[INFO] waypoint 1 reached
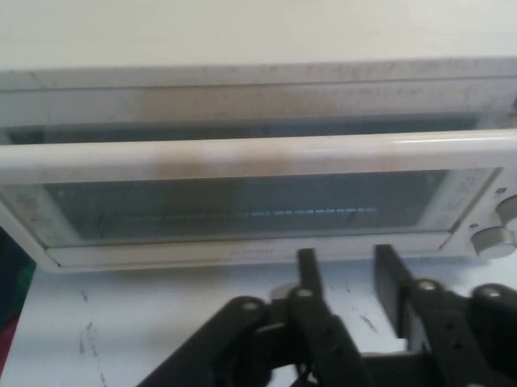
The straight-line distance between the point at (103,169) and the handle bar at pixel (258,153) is 0.08 m.
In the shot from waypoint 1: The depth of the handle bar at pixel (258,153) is 0.27 m.
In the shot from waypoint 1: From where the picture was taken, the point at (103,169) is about 0.27 m away.
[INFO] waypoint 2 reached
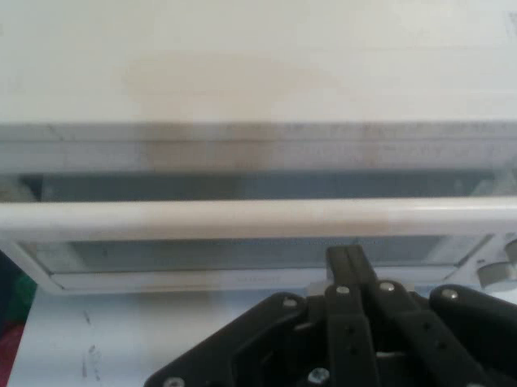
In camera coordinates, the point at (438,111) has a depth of 0.28 m.
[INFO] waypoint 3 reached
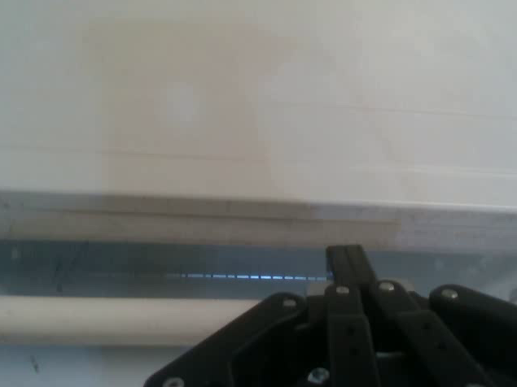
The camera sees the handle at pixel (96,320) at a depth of 0.20 m.
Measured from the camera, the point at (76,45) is 0.24 m away.
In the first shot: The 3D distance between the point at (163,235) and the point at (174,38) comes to 0.25 m.
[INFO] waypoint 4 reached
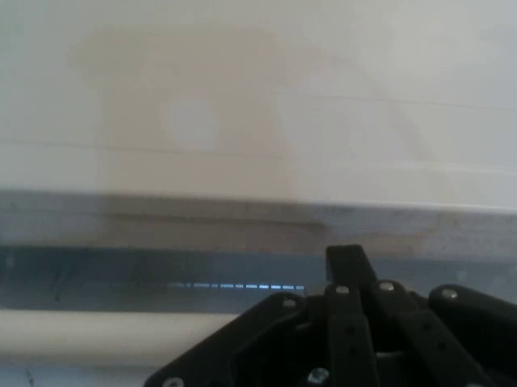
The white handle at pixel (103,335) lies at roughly 0.17 m from the camera.
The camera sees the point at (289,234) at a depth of 0.21 m.
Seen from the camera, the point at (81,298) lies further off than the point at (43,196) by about 0.27 m.
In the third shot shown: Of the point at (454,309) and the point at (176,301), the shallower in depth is the point at (454,309).
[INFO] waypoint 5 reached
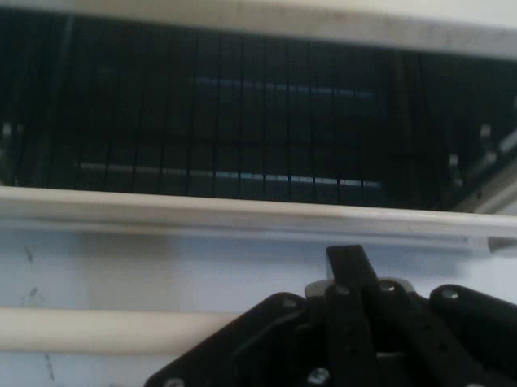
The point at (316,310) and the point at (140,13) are 0.13 m apart.
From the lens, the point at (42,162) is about 0.45 m away.
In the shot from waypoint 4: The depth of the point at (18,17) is 0.22 m.
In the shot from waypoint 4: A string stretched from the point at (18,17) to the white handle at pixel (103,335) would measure 0.14 m.
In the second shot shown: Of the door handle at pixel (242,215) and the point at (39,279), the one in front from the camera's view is the door handle at pixel (242,215).
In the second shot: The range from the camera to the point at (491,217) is 0.27 m.
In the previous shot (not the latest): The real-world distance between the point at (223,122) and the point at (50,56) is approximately 0.08 m.
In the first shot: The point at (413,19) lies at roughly 0.30 m from the camera.
